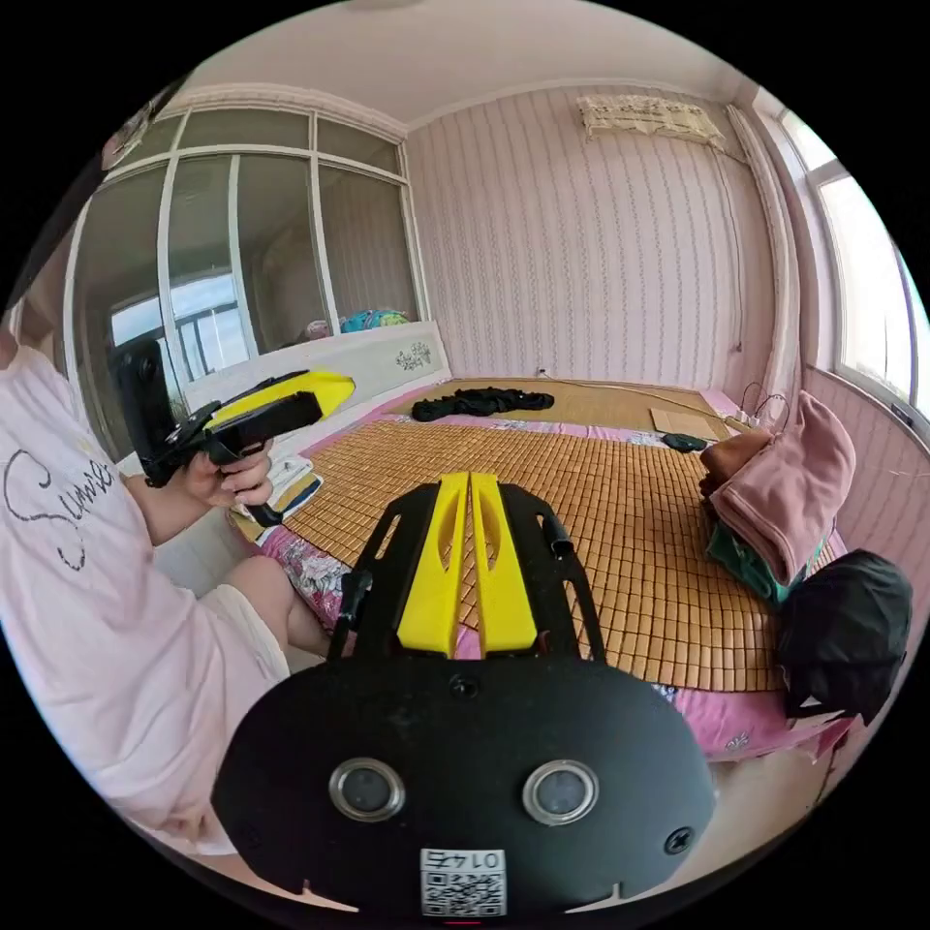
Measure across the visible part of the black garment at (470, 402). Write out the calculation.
Physical size ≈ 75.6 cm
Edges: (413, 408), (549, 395)
Size in pixels = √((549 − 413)² + (408 − 395)²) = 137 px
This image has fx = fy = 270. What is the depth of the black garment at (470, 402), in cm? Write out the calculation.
Depth = focal length × physical size / size in pixels = 270 × 75.6 / 137 = 149.0 cm
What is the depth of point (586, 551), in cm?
52.7
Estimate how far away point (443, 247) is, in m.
1.714
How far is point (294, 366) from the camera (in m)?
1.187
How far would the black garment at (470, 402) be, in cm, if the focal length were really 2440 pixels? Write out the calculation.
Depth = focal length × physical size / size in pixels = 2440 × 75.6 / 137 = 1346.5 cm
